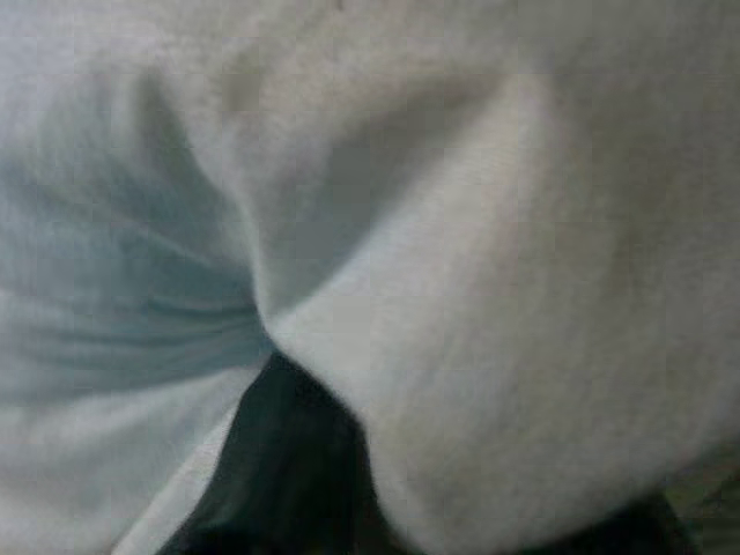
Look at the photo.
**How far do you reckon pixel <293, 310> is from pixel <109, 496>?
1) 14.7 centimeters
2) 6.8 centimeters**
2

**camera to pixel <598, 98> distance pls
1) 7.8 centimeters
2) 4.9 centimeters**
1

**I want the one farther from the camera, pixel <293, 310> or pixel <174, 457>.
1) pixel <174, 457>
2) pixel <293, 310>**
1

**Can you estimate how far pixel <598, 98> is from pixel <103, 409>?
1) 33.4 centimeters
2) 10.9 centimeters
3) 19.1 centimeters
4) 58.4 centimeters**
2

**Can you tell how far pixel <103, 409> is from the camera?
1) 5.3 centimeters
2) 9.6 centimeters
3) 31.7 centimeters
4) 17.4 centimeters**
2

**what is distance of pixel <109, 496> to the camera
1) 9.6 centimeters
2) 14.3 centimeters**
1

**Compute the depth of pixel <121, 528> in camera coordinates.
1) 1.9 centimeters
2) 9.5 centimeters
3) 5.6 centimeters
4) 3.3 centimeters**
2

